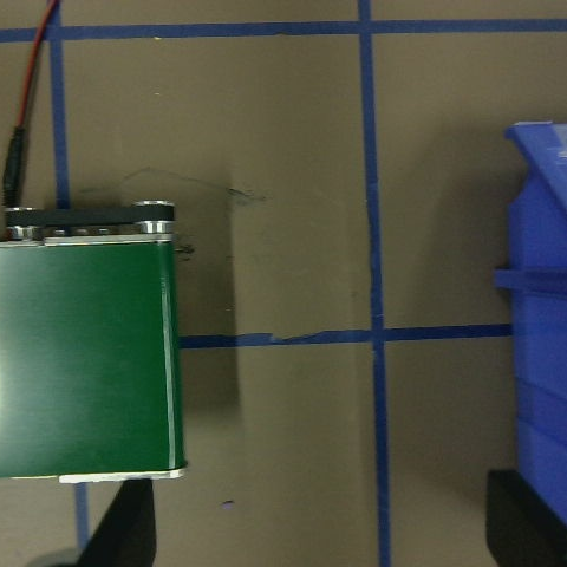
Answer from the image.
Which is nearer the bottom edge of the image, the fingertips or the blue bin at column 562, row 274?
The fingertips
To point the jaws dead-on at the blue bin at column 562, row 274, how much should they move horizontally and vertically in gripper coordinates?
166 millimeters right and 47 millimeters up
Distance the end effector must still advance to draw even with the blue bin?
About 184 millimeters
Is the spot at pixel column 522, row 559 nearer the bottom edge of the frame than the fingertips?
Yes
